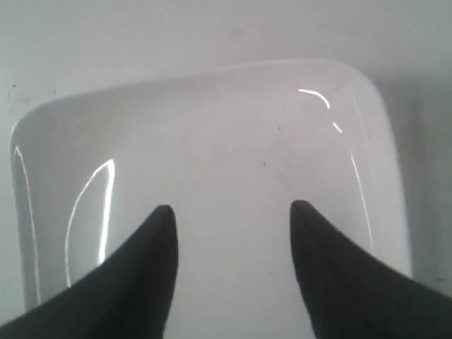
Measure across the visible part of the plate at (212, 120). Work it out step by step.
Actual size ~ 26.1 cm
Opposite edges: (20, 231), (402, 187)
Size in the image = sqrt((402 - 20)**2 + (231 - 187)**2) = 385 px
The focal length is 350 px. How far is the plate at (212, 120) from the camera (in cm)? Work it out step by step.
Distance from the camera = focal length * actual size / size in the image = 350 * 26.1 / 385 = 23.7 cm
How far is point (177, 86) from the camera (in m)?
0.234
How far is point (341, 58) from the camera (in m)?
0.214
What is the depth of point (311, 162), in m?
0.213
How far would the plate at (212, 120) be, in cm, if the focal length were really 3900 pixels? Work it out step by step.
Distance from the camera = focal length * actual size / size in the image = 3900 * 26.1 / 385 = 264.4 cm
